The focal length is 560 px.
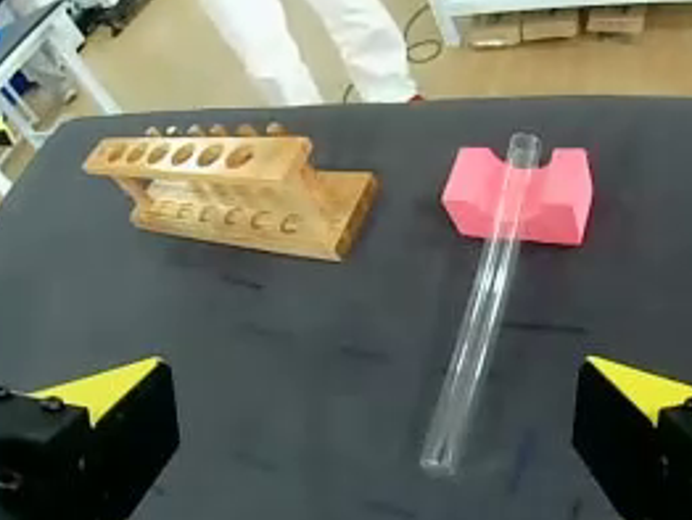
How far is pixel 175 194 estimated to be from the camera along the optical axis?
1.589ft

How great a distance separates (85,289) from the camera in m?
0.492

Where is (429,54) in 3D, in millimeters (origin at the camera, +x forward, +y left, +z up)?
(1764, -275, 687)

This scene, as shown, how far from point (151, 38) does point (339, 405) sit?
333.7cm

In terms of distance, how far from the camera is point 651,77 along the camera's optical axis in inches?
50.50

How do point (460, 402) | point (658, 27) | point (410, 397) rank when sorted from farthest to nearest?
point (658, 27) → point (410, 397) → point (460, 402)

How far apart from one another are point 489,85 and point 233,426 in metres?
1.450

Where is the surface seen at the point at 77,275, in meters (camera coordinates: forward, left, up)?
(0.509, 0.265, -0.024)

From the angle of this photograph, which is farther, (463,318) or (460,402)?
(463,318)

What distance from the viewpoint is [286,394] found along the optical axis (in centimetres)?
33.7

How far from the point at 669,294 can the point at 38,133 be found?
3.418 m

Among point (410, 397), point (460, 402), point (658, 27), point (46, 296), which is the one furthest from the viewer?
point (658, 27)

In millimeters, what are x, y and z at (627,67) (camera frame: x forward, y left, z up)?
(1338, -779, 516)

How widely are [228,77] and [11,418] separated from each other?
242.3cm

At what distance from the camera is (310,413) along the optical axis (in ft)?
1.061

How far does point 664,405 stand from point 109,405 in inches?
3.61

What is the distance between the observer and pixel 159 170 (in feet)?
1.254

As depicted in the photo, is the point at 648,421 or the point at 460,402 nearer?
the point at 648,421

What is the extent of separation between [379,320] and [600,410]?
24.9cm

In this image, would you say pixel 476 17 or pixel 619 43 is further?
pixel 476 17

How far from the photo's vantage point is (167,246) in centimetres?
47.1

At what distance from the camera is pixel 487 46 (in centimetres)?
165.2

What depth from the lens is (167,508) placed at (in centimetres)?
32.3
